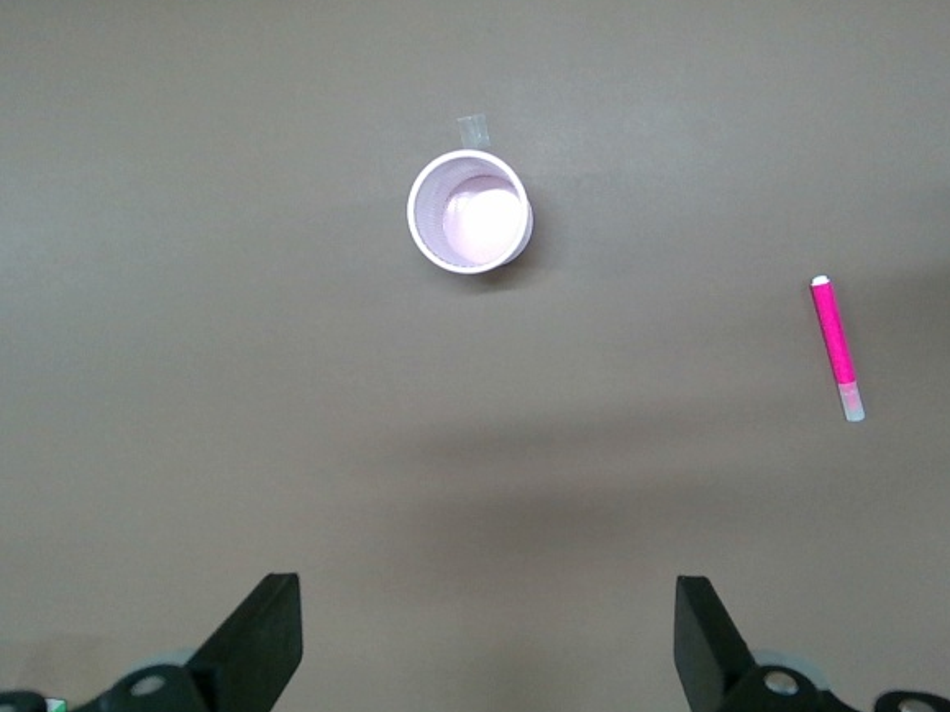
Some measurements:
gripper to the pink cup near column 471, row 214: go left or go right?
Left.

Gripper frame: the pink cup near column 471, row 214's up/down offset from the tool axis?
Up 5.7 inches.

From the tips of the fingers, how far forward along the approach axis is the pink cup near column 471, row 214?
16.0 inches.

